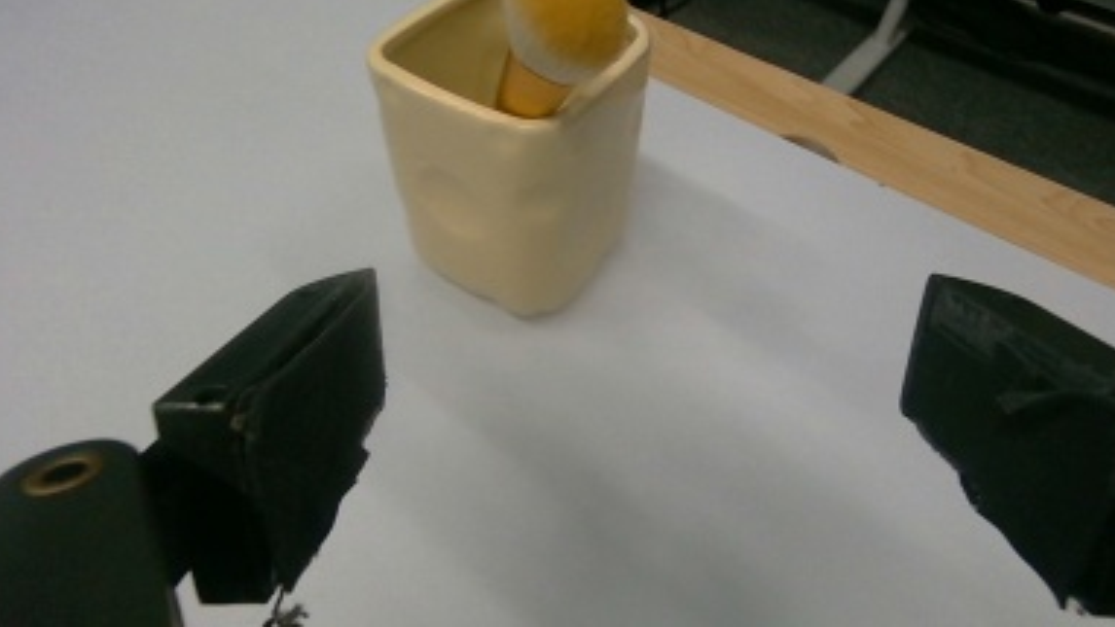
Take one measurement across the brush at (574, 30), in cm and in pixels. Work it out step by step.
Physical size ~ 3.3 cm
Opposite edges: (505, 25), (631, 35)
Apparent size = sqrt((631 - 505)**2 + (35 - 25)**2) = 126 px
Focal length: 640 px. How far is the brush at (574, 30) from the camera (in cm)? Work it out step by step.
Distance = focal length * physical size / apparent size = 640 * 3.3 / 126 = 16.8 cm
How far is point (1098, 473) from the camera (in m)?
0.063
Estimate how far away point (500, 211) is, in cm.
22.5
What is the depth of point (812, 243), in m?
0.320
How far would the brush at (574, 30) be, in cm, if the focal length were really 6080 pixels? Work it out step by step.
Distance = focal length * physical size / apparent size = 6080 * 3.3 / 126 = 159.2 cm
